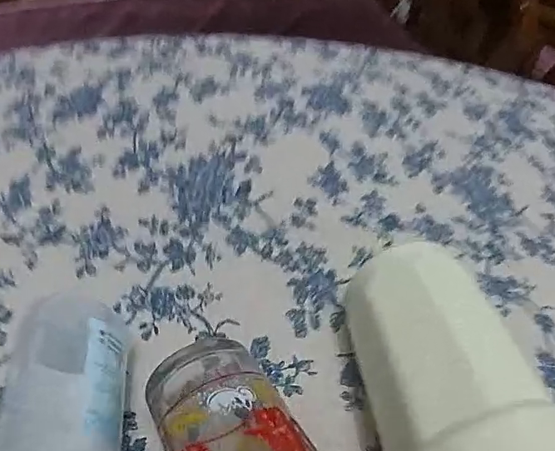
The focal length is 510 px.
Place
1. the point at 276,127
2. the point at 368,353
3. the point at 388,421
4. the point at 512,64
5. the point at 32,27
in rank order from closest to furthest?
the point at 388,421 < the point at 368,353 < the point at 276,127 < the point at 512,64 < the point at 32,27

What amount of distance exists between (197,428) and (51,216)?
0.21m

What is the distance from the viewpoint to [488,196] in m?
0.42

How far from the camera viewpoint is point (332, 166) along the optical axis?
41.1 centimetres

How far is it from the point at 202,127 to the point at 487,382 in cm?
31.8

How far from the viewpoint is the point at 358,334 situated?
249 millimetres

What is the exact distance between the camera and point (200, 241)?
322 millimetres

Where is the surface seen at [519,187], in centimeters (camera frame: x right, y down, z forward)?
(22.6, -4.7, 44.7)

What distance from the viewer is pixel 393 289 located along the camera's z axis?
0.778ft

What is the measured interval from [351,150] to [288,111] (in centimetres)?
7.3

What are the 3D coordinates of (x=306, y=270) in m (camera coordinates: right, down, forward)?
(0.018, 0.028, 0.321)

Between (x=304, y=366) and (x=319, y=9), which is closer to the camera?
(x=304, y=366)

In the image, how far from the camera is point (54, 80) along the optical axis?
47.1 cm

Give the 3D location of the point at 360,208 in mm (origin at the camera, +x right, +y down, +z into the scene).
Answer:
(61, -14, 376)

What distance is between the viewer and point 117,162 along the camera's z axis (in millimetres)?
378

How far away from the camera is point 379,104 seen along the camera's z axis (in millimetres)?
507

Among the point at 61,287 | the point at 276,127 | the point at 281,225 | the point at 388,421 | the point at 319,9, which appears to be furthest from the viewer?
the point at 319,9

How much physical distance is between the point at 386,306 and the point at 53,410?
6.02 inches

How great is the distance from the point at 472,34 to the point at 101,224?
757 millimetres

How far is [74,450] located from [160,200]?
21.0 centimetres

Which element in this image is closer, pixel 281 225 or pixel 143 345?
pixel 143 345

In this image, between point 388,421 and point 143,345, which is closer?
point 388,421

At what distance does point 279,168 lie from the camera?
39.7cm
